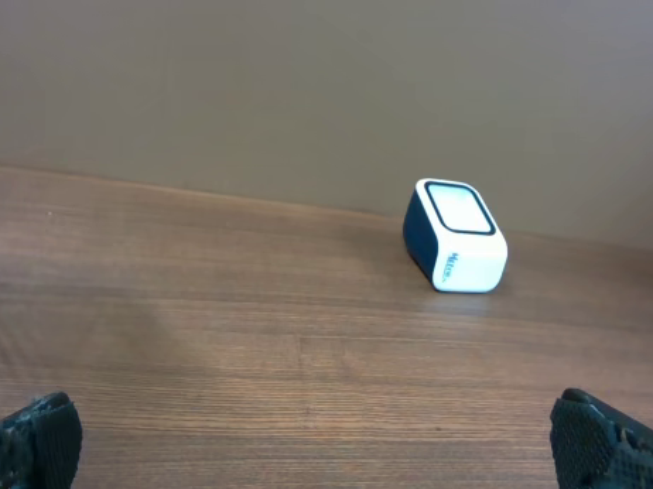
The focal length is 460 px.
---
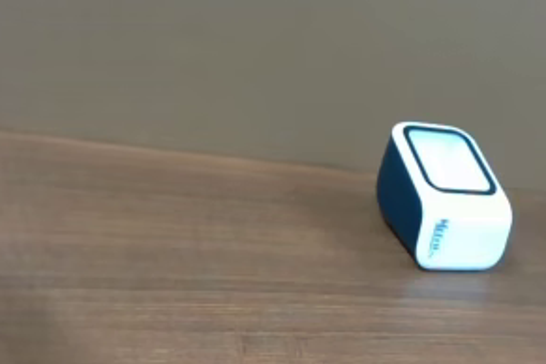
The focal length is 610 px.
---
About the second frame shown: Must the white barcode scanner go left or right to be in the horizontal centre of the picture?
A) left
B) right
A)
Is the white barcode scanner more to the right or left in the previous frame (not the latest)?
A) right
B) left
A)
